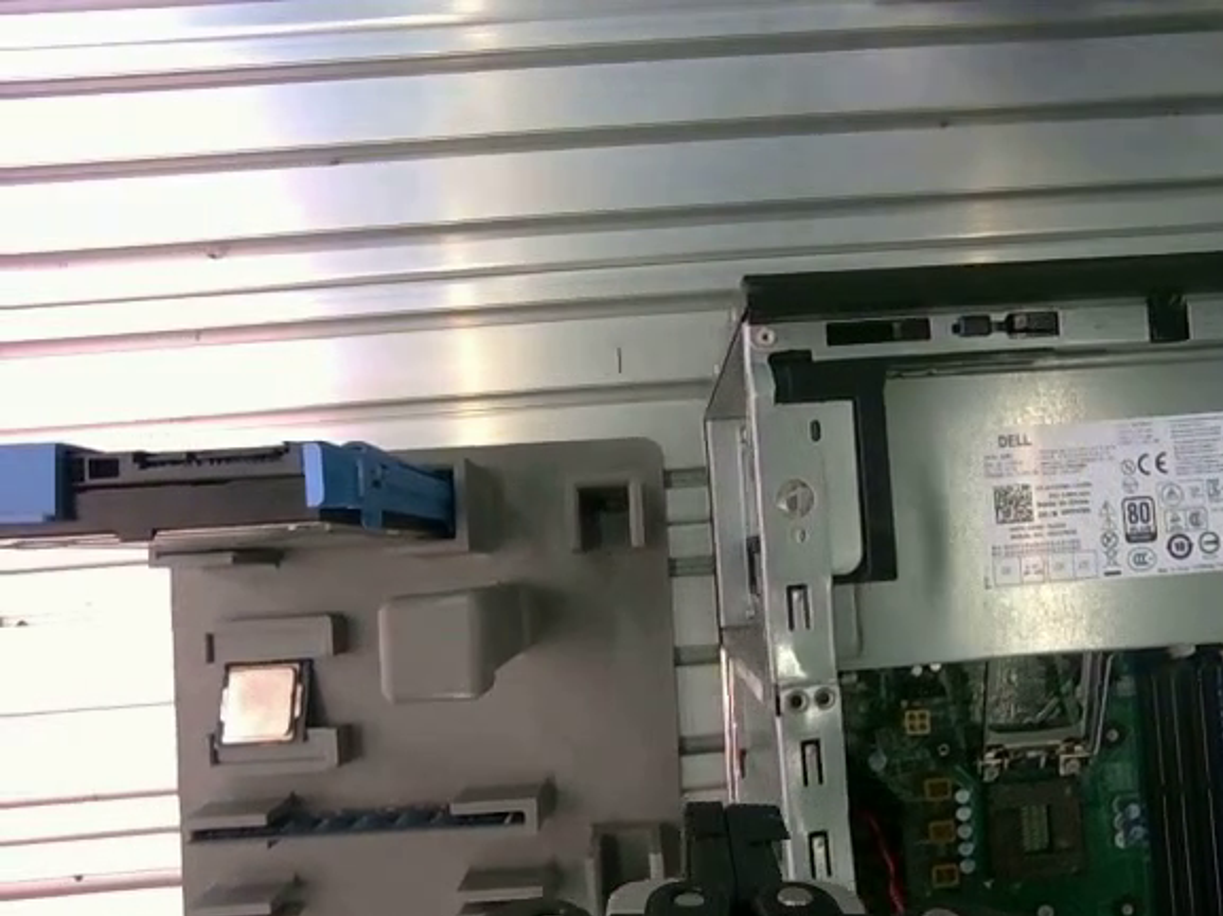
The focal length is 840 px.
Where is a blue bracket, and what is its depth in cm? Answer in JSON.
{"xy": [361, 478], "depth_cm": 22.8}
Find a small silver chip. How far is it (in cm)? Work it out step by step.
Location: (261, 694)
Edges: (221, 703), (302, 703)
Span in the image = 302 - 221 = 81 px
Physical span ≈ 3.5 cm
Distance = focal length · physical span / span in the image = 840 · 3.5 / 81 = 36.3 cm
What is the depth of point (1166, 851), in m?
0.356
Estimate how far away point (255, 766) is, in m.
0.353
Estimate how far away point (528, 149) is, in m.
0.383
